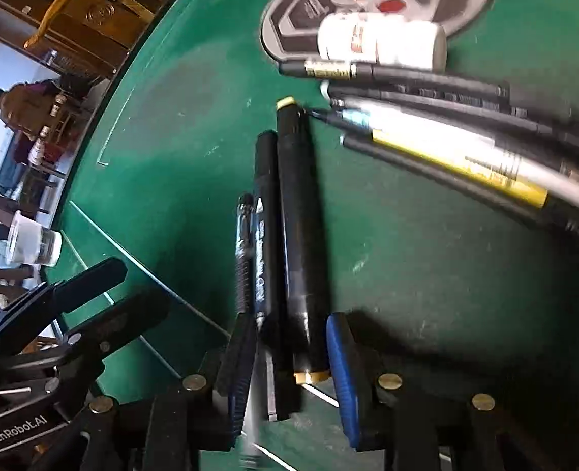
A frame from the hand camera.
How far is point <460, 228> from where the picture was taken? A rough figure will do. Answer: Around 5 inches.
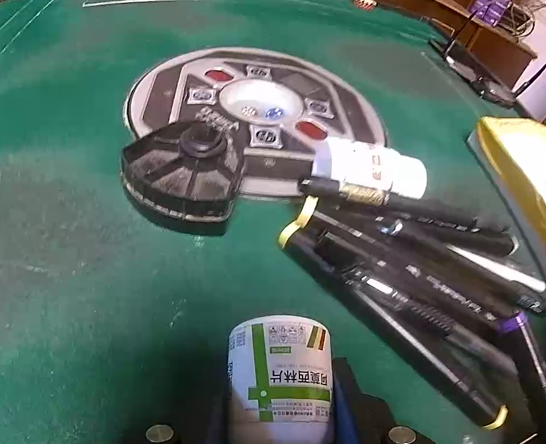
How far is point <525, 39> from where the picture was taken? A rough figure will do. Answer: Around 49 inches.
